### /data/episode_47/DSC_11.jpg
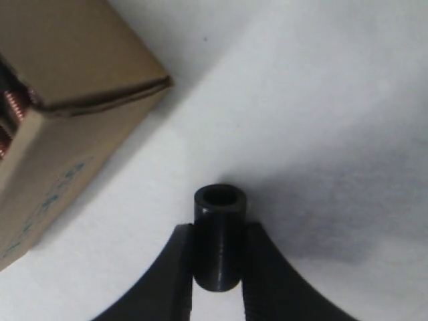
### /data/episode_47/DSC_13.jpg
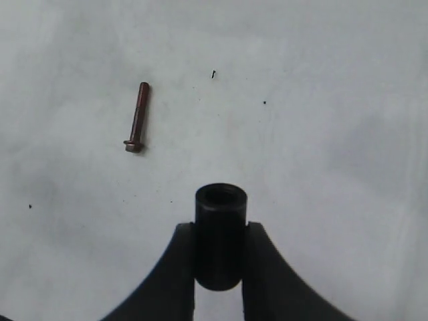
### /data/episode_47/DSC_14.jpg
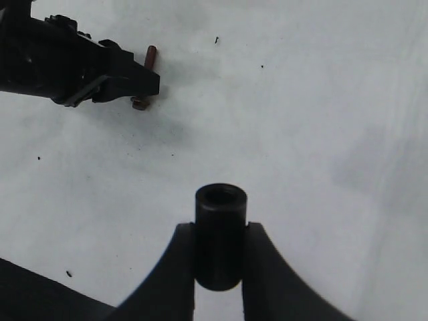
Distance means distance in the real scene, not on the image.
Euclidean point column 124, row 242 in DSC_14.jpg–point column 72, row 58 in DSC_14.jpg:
19.1 centimeters
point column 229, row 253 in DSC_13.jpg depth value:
10.8 centimeters
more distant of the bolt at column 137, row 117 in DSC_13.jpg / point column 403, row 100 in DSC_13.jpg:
the bolt at column 137, row 117 in DSC_13.jpg
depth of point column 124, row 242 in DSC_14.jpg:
34.2 centimeters
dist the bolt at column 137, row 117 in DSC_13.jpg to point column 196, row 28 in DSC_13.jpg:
10.9 centimeters
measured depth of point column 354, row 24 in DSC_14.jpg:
32.8 centimeters
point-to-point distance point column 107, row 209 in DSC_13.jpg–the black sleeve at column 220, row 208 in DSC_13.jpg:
26.0 centimeters
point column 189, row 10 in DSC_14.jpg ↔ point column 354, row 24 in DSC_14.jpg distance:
17.7 centimeters
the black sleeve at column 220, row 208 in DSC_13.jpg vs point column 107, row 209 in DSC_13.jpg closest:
the black sleeve at column 220, row 208 in DSC_13.jpg
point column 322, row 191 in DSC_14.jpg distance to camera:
30.6 centimeters
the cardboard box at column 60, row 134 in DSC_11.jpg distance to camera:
7.5 centimeters
